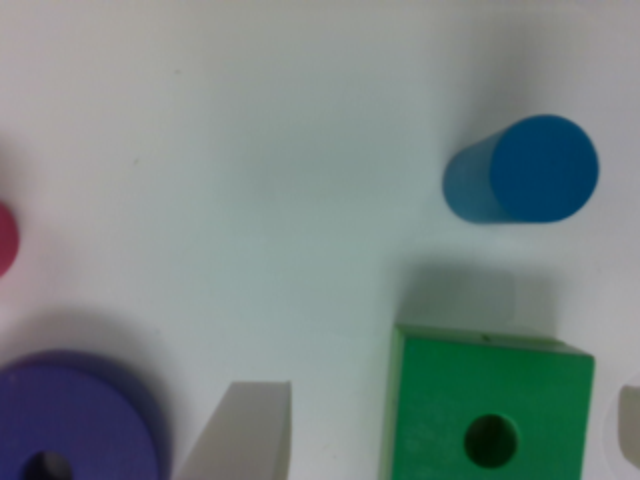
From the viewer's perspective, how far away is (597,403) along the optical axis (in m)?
0.224

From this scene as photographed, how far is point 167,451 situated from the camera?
216 millimetres

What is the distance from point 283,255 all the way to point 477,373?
0.254 ft

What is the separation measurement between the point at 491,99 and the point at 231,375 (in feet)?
0.445

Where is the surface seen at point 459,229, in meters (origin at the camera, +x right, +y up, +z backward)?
(0.050, 0.004, -0.221)

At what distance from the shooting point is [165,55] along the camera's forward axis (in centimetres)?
21.7

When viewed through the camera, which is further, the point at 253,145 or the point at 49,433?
the point at 253,145

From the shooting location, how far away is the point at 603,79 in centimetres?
22.0

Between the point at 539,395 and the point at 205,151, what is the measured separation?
13.8 cm

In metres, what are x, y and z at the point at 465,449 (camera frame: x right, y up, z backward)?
(0.045, -0.066, -0.195)

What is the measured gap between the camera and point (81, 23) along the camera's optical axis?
21.6 cm

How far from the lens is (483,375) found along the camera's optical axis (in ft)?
0.631

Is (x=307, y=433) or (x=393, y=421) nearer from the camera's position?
(x=393, y=421)

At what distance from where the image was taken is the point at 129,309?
0.074 meters

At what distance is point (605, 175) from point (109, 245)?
201 mm

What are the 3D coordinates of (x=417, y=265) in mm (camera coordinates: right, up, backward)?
(35, -10, -221)

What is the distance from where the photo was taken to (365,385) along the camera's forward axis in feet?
0.729

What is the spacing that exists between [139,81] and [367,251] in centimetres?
10.1

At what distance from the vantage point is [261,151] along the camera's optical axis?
8.62 inches

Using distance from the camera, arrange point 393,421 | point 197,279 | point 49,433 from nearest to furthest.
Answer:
point 49,433 < point 393,421 < point 197,279

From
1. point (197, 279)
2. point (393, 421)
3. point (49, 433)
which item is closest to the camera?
point (49, 433)

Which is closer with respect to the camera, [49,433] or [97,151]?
[49,433]

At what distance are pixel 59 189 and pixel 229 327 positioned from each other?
77 mm
